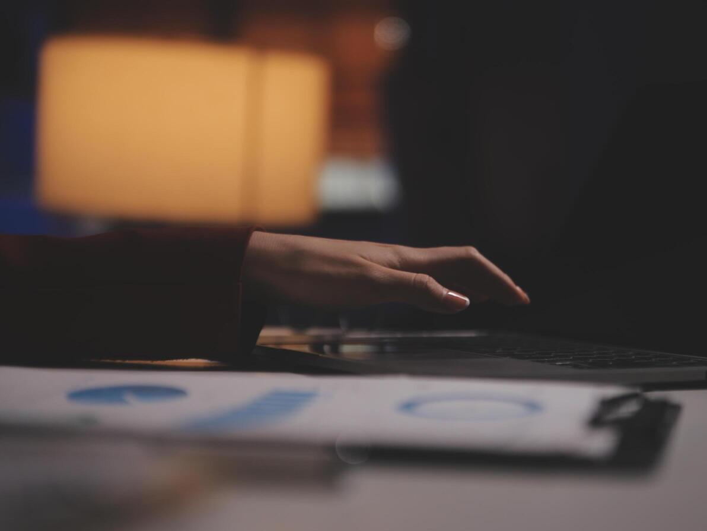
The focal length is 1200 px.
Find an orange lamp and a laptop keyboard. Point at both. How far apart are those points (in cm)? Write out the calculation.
Orange lamp: at (181, 131), depth ≈ 119.1 cm
Laptop keyboard: at (582, 356), depth ≈ 60.2 cm
Gap in the image plane ≈ 37.9 cm
Depth gap = 119.1 − 60.2 = 58.9 cm
Total distance = √(gap in the image plane² + depth gap²) = √(37.9² + 58.9²) = 70.0 cm
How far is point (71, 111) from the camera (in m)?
1.162
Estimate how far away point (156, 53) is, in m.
1.164
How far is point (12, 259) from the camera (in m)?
0.613
